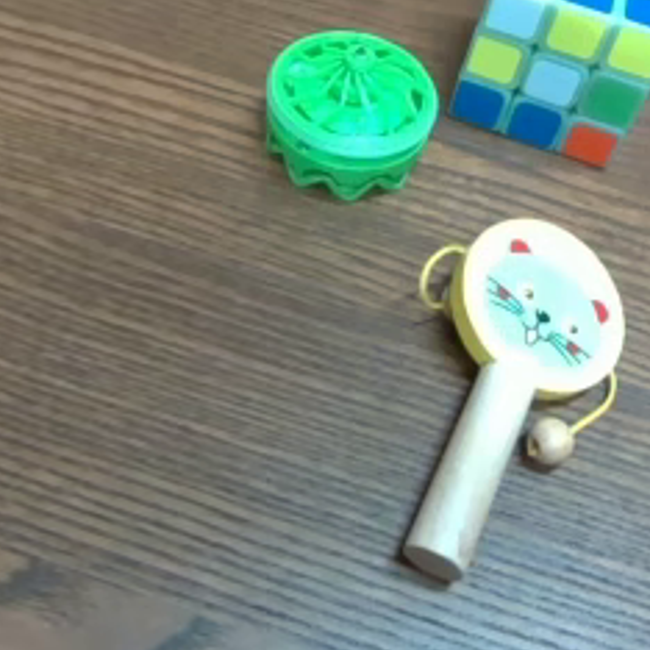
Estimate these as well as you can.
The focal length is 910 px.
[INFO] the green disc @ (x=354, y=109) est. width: 2.0 in
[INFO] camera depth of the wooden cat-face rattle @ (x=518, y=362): 9.1 in
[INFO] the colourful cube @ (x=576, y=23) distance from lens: 10.2 in
